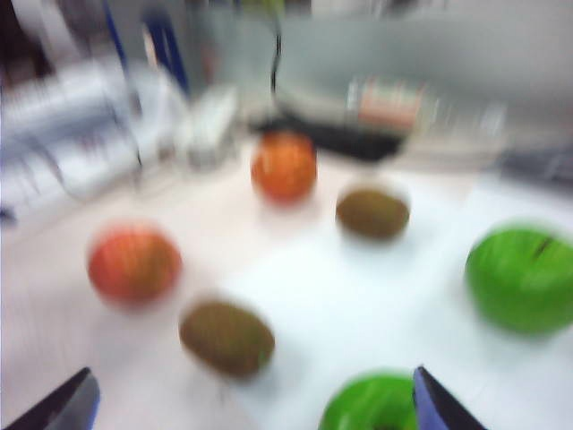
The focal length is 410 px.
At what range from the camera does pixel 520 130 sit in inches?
20.04

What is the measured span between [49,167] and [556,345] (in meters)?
0.624

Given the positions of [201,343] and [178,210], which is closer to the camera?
[201,343]

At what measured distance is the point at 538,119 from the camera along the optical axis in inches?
19.15

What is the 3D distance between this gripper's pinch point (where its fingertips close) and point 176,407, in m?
0.227

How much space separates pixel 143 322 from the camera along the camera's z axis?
35.6 centimetres

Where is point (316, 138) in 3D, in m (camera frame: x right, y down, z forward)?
(0.036, -0.109, 0.590)

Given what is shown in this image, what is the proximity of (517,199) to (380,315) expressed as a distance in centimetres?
21.5

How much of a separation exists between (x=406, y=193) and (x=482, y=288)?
0.607 ft

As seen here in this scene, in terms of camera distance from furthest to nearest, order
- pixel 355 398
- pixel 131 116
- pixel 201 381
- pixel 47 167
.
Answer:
pixel 131 116, pixel 47 167, pixel 201 381, pixel 355 398

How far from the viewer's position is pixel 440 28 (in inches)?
19.85

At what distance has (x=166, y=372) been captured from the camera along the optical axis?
0.311 metres

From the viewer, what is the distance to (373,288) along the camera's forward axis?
35.2 cm

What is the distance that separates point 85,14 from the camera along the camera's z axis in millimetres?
838

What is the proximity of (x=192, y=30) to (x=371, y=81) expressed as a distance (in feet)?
1.333

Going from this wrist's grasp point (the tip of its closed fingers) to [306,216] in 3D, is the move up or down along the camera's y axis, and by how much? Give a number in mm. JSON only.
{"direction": "up", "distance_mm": 34}

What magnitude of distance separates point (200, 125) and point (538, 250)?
0.479 metres

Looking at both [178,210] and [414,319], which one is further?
[178,210]

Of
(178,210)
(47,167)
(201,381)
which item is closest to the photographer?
(201,381)

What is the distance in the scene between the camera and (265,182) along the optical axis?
443 mm

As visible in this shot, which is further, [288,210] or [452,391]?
[288,210]

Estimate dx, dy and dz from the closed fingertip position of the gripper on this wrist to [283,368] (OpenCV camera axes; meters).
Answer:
(0.003, 0.077, 0.205)

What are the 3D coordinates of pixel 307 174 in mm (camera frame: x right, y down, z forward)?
(17, -42, 433)

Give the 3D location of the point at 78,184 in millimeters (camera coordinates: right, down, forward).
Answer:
(-280, -39, 538)

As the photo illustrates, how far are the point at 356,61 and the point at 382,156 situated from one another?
17.5 centimetres

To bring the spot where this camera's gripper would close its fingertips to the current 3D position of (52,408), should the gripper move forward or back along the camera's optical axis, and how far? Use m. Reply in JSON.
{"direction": "back", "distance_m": 0.017}

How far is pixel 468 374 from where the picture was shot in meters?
0.277
